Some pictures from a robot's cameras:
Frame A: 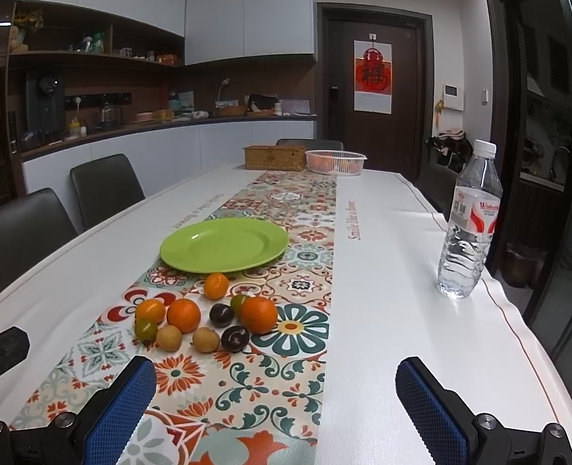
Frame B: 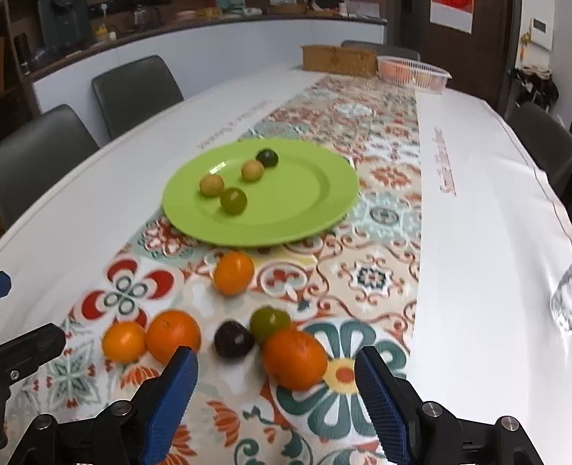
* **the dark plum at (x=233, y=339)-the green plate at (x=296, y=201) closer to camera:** the dark plum
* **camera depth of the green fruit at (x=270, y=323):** 186 mm
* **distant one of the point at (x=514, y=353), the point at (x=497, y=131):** the point at (x=497, y=131)
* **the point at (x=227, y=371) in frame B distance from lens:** 181 mm
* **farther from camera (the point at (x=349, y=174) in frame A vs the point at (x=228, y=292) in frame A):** the point at (x=349, y=174) in frame A
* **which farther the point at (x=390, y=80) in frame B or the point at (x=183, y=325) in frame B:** the point at (x=390, y=80) in frame B
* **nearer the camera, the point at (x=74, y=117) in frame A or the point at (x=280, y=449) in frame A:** the point at (x=280, y=449) in frame A
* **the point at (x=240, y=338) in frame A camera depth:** 273 mm
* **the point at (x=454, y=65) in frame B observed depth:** 1732 mm
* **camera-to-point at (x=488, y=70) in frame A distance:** 1466 mm
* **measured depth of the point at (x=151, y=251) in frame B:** 273 mm
